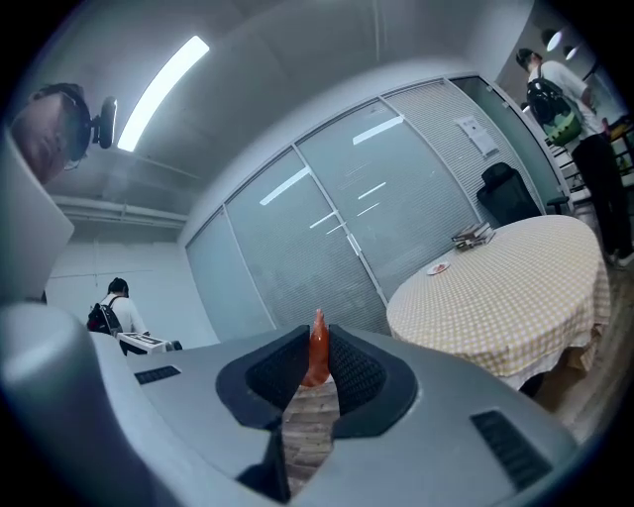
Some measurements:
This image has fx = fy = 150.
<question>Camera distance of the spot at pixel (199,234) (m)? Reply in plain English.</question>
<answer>The spot at pixel (199,234) sits about 1.81 m away.</answer>
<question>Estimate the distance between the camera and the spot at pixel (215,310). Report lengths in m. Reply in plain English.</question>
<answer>About 1.72 m from the camera.</answer>
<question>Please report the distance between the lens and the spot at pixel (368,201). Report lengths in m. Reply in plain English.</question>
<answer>About 1.20 m from the camera.</answer>
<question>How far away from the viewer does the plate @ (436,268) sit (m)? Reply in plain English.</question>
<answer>Around 0.78 m.</answer>
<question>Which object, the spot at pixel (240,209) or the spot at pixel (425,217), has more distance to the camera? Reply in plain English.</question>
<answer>The more distant is the spot at pixel (240,209).</answer>
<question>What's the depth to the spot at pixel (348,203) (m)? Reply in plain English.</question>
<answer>That's 1.25 m.</answer>
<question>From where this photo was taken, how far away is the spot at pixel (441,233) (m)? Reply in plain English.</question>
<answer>1.03 m.</answer>
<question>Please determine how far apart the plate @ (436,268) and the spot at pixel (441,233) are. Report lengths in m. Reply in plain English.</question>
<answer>0.47 m or so.</answer>
